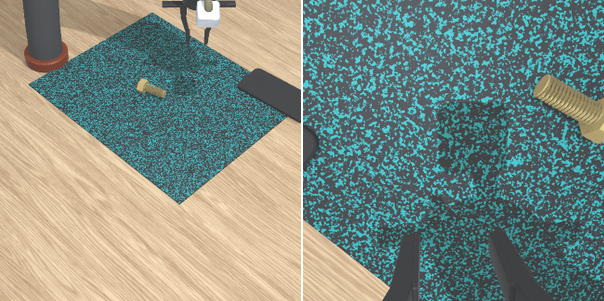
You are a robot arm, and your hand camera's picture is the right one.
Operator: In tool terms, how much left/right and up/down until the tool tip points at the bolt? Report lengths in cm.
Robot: 8.6 to the right, then 4.5 up
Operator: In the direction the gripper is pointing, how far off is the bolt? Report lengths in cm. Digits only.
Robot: 7.0
